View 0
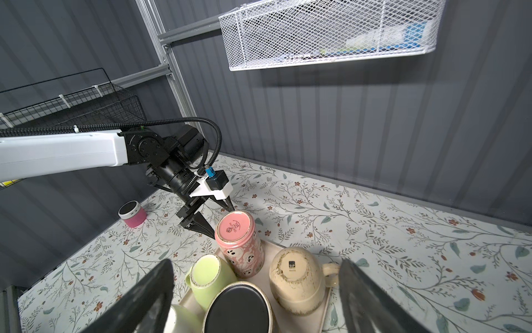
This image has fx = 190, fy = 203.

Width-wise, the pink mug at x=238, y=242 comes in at eight centimetres.
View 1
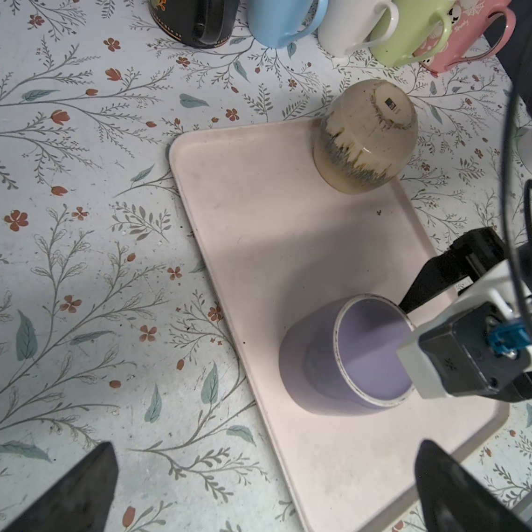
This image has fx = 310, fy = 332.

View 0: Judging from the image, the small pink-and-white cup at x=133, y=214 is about eight centimetres long.
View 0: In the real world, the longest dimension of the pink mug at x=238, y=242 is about fourteen centimetres.
